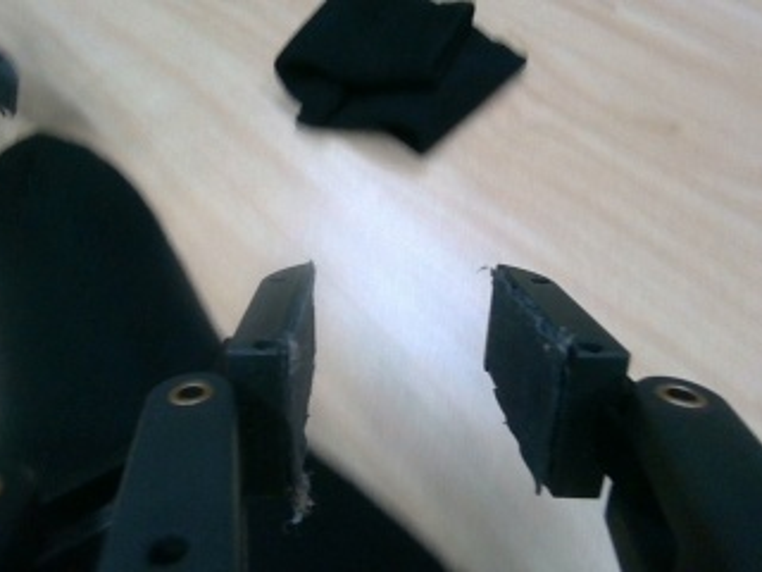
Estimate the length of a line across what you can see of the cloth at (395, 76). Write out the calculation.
True span ≈ 10.4 cm
Edges: (282, 76), (508, 76)
Span in pixels = 508 - 282 = 226 px
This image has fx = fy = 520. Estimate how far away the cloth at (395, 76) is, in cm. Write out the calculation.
Depth = focal length · true span / span in pixels = 520 · 10.4 / 226 = 23.9 cm
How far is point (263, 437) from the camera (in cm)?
7.7
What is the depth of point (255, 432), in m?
0.08
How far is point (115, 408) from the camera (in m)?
0.17
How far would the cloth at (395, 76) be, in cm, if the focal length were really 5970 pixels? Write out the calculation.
Depth = focal length · true span / span in pixels = 5970 · 10.4 / 226 = 274.7 cm
